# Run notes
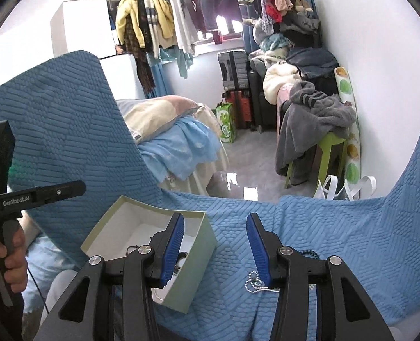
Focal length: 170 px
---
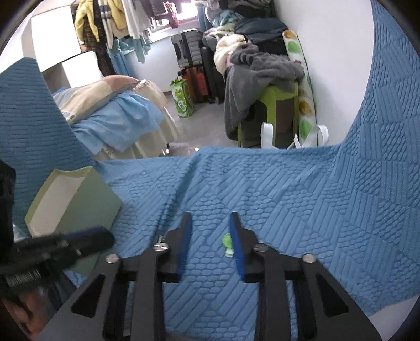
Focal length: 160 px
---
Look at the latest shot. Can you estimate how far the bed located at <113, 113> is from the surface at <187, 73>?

117.5 cm

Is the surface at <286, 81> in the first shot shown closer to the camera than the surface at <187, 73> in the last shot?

yes

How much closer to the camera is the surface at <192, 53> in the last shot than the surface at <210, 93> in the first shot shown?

97.7 cm

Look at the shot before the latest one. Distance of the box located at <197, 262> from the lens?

27.1 cm

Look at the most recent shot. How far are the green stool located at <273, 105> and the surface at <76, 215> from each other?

70.7 cm

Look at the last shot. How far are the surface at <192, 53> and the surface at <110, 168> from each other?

140.3 cm

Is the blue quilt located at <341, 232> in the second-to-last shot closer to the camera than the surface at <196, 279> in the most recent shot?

no

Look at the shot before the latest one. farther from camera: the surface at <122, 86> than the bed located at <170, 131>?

yes

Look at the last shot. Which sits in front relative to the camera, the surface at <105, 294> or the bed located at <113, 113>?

the surface at <105, 294>

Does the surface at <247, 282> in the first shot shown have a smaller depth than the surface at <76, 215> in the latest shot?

no

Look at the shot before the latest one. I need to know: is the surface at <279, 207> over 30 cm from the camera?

yes

